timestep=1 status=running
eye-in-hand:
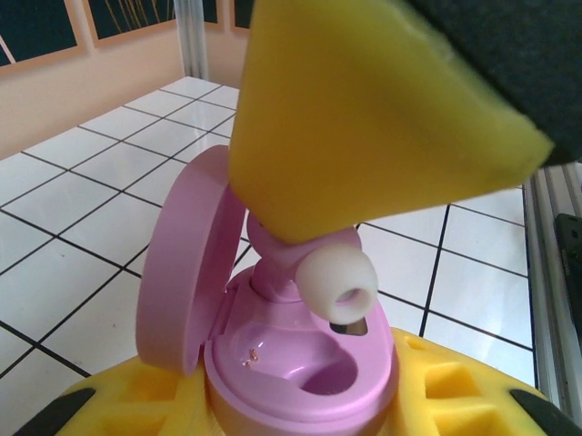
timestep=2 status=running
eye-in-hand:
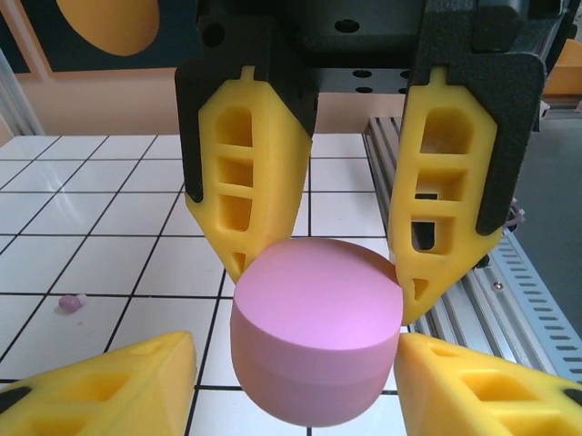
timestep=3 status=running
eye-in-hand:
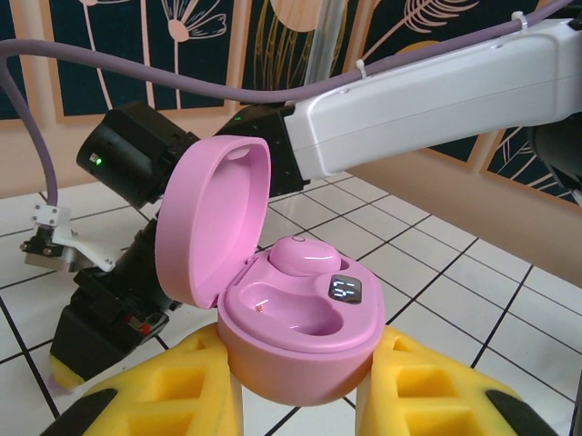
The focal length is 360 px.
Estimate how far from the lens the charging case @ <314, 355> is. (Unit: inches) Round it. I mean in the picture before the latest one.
About 3 in
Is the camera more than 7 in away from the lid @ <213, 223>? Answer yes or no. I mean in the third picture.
No
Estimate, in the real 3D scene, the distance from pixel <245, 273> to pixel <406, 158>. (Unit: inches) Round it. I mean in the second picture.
About 2 in
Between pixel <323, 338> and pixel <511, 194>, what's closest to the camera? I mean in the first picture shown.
Pixel <323, 338>
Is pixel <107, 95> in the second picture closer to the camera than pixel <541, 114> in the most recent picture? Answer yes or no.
No
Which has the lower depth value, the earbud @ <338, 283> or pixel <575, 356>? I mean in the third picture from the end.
The earbud @ <338, 283>
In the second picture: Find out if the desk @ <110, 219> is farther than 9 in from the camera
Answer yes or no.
Yes
